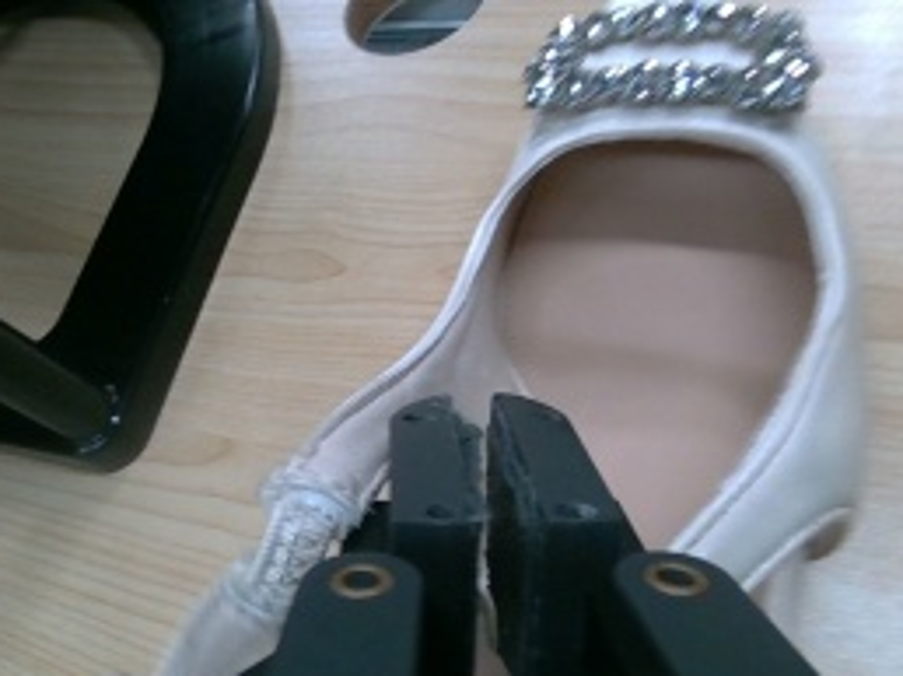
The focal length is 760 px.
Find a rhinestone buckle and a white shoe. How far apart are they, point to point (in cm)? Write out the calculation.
Rhinestone buckle: at (761, 89), depth ≈ 13.6 cm
White shoe: at (652, 302), depth ≈ 17.7 cm
Difference in the image plane ≈ 3.3 cm
Depth difference = 17.7 − 13.6 = 4.1 cm
Straight-line distance = √(difference in the image plane² + depth difference²) = √(3.3² + 4.1²) = 5.3 cm
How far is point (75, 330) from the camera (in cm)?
21.8
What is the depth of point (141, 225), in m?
0.228
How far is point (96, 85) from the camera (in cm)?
28.4
